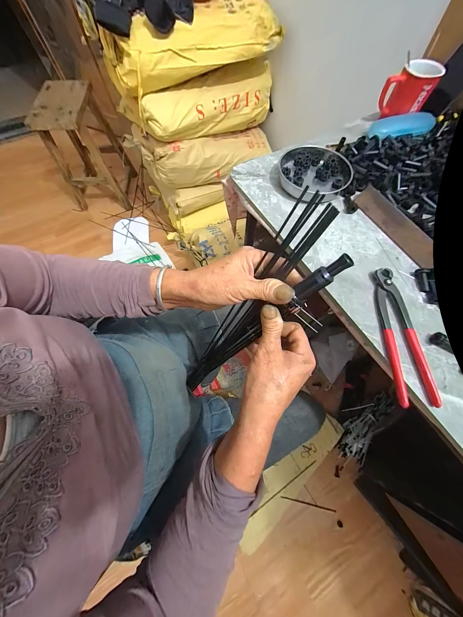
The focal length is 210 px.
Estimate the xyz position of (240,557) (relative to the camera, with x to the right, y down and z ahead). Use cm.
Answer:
(3.4, 92.0, 77.1)

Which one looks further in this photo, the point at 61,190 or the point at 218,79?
the point at 61,190

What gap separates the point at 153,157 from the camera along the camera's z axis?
3.142 feet

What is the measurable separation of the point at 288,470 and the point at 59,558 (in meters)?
0.997

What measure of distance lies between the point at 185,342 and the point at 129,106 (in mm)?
1183

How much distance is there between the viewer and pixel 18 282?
21.7cm

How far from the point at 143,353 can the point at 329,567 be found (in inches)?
44.42

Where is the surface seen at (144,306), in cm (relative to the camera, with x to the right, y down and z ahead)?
(-11.0, -0.2, 26.3)

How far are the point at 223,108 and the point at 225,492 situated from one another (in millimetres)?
1255

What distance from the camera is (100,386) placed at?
8.62 inches

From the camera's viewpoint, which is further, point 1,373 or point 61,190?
point 61,190

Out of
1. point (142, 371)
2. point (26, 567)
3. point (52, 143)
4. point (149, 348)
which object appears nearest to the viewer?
point (26, 567)

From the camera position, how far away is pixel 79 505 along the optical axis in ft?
0.489

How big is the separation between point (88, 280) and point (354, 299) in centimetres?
37.6

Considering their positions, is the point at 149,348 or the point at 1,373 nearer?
the point at 1,373

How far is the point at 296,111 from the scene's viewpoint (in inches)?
43.55

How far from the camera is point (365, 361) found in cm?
103.8

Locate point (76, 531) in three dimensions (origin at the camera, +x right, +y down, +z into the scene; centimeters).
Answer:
(-10.4, 14.9, 14.0)

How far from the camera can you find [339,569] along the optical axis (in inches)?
30.94

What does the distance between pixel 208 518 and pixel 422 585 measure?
46.23 inches

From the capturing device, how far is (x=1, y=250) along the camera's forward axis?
218 mm

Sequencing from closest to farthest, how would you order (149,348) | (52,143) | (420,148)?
(149,348) → (420,148) → (52,143)

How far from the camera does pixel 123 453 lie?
0.200m
